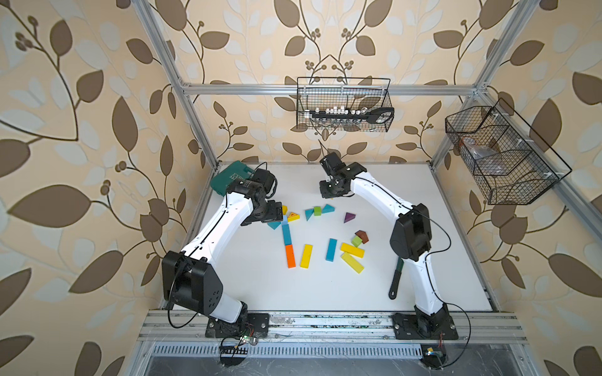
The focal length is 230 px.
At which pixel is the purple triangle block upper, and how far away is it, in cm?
(348, 216), 100.0 cm
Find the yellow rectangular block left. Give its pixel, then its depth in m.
(306, 256), 0.904 m
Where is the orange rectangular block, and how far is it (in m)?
(290, 257), 0.901 m
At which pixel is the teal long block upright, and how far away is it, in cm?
(331, 248), 92.8 cm
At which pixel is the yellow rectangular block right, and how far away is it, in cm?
(351, 249), 92.1 cm
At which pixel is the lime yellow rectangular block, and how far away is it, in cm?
(357, 267), 87.7 cm
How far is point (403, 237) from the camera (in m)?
0.554
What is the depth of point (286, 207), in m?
1.039
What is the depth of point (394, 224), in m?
0.567
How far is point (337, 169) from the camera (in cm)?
74.9
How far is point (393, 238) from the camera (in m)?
0.591
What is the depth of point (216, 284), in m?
0.458
